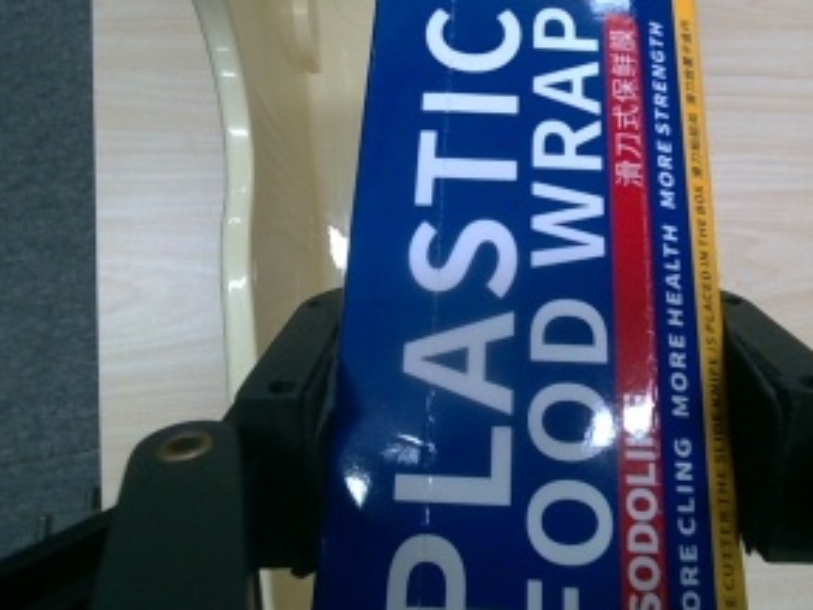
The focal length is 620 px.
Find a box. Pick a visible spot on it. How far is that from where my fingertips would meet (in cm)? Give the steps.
Where the fingertips would meet: pixel (512, 331), depth ≈ 11.4 cm
Box: pixel (532, 487), depth ≈ 7.9 cm
Forward = object depth - fingertip depth = 7.9 - 11.4 = -3.5 cm
Right of the fingertips ≈ 0.0 cm
Down from the fingertips ≈ 1.8 cm
Total distance = √(forward² + right² + down²) = √((-3.5)² + 0.0² + 1.8²) = 3.9 cm
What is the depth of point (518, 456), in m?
0.081
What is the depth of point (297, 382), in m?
0.074
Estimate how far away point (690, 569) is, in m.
0.078
